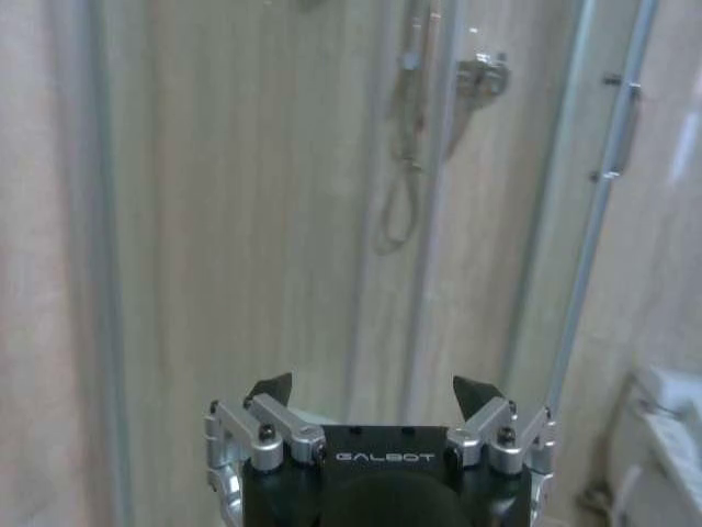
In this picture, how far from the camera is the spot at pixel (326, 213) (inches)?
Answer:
20.8in
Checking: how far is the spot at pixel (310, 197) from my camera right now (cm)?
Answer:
54.7cm
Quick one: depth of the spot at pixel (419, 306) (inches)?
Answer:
20.3in
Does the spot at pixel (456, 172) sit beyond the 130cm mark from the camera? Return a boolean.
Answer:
false
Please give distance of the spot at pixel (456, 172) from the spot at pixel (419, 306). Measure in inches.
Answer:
23.0in
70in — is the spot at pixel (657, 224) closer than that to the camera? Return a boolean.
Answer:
true
